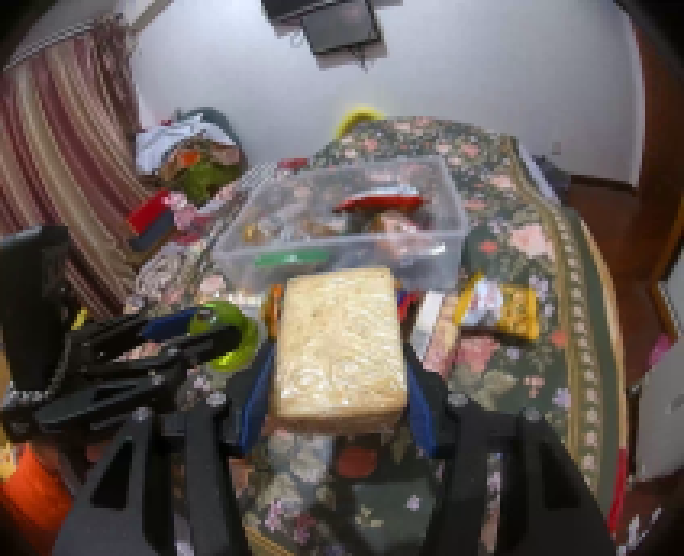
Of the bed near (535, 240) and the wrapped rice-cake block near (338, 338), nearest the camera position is the wrapped rice-cake block.
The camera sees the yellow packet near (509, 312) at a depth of 7.2 in.
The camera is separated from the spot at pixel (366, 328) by 4.2 in.
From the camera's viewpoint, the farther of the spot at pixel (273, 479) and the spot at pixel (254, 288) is the spot at pixel (254, 288).
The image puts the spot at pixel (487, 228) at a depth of 10.6 in.
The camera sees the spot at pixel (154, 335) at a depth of 6.1 in.
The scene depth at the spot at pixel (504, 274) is 8.8 in.
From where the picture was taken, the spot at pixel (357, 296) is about 4.7 in away.
